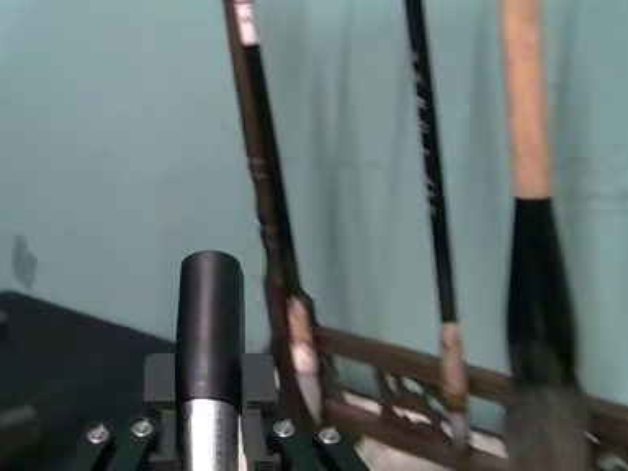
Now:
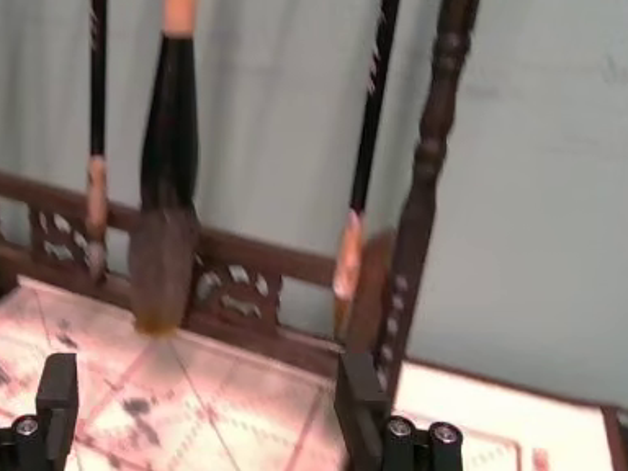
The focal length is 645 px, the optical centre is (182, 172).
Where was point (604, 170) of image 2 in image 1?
out of view
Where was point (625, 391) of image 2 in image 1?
out of view
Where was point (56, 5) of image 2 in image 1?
[368, 150]
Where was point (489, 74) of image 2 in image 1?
out of view
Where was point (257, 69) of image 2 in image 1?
[619, 196]
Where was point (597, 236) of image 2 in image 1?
out of view
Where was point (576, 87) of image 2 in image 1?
out of view
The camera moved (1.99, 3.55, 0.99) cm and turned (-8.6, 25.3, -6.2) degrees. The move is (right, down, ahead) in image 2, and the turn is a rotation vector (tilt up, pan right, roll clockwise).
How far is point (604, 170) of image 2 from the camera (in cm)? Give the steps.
Match in image 1: out of view, so can't triangulate
Depth: about 33.0 cm
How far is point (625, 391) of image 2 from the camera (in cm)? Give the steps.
Match in image 1: out of view, so can't triangulate
Depth: about 35.3 cm
